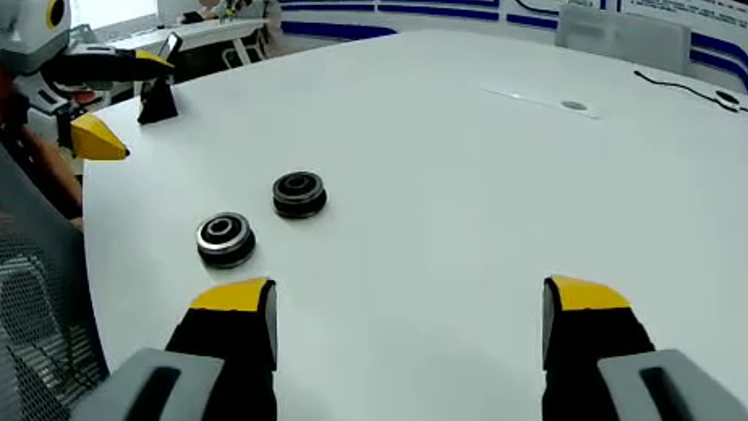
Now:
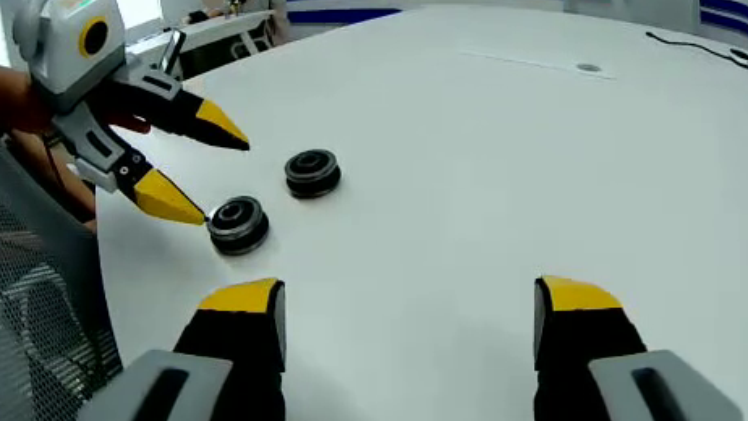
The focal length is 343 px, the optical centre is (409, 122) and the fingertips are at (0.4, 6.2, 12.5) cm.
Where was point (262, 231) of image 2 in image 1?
[249, 248]
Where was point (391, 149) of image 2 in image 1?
[377, 175]
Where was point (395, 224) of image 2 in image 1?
[378, 249]
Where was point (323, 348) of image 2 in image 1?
[305, 368]
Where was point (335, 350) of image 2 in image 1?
[318, 367]
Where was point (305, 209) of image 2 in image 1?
[291, 229]
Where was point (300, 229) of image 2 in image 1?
[286, 248]
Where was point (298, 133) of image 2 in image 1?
[287, 150]
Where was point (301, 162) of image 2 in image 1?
[289, 184]
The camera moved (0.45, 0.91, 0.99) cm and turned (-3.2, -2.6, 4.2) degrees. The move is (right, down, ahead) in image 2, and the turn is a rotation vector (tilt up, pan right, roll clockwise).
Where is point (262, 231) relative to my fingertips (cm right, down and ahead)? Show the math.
Match in image 1: (249, 248)
Lens distortion: too large to triangulate
Depth ≈ 19.7 cm
Right of the camera ≈ -9.4 cm
Down from the camera ≈ 6.9 cm
From the fingertips = (right, down, depth) − fingertips = (-9.4, 6.9, 19.7) − (0.4, 6.2, 12.5) = (-9.8, 0.7, 7.2) cm
Would closing now pinch that exact spot? no
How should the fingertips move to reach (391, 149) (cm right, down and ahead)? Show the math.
Match in image 1: (377, 175)
Lens distortion: small
Without the rotation = (377, 175) rotated by (3.2, 2.6, -4.2) degrees = (396, 157)
Shift in y = 157 − 149 = 8 px, too small to triangulate
Depth ≈ 30.0 cm
Right of the camera = (x − centre x) × depth ÷ focal length = (391 − 409) × 30.0 ÷ 343 = -1.6 cm
Down from the camera = (y − centre y) × depth ÷ focal length = (149 − 122) × 30.0 ÷ 343 = 2.4 cm
From the fingertips = (right, down, depth) − fingertips = (-1.6, 2.4, 30.0) − (0.4, 6.2, 12.5) = (-2.0, -3.8, 17.5) cm
Would closing now pinch that exact spot? no
